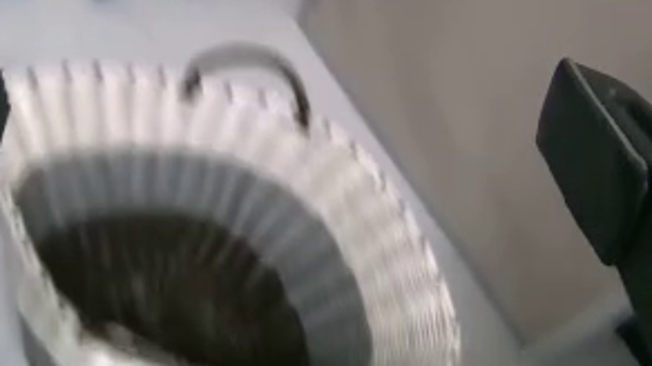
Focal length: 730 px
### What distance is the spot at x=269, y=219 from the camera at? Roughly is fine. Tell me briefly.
Around 0.96 m.

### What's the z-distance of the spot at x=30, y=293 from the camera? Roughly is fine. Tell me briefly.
Roughly 0.64 m.

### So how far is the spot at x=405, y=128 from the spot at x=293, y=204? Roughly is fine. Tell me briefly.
Around 0.53 m, point to point.

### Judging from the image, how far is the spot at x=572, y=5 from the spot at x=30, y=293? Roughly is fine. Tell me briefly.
roughly 0.87 m

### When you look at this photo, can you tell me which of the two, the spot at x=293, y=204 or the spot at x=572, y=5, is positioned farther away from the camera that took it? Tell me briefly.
The spot at x=572, y=5, I'd say.

